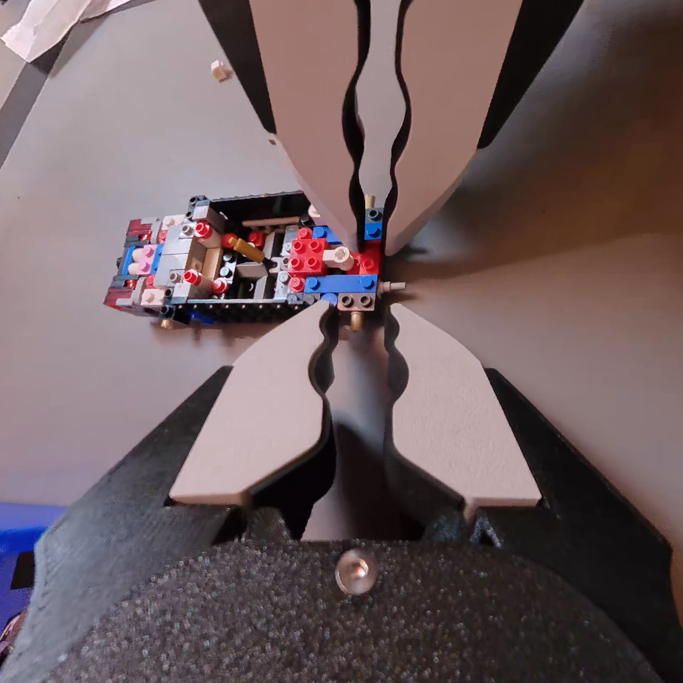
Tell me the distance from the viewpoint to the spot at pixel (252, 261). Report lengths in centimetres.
17.5
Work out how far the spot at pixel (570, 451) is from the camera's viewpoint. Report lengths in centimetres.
6.9
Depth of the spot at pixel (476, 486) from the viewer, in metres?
0.064
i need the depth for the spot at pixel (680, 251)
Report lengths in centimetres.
11.6
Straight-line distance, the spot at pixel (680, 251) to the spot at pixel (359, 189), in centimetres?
11.8
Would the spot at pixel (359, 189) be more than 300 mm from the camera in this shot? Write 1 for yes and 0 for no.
0
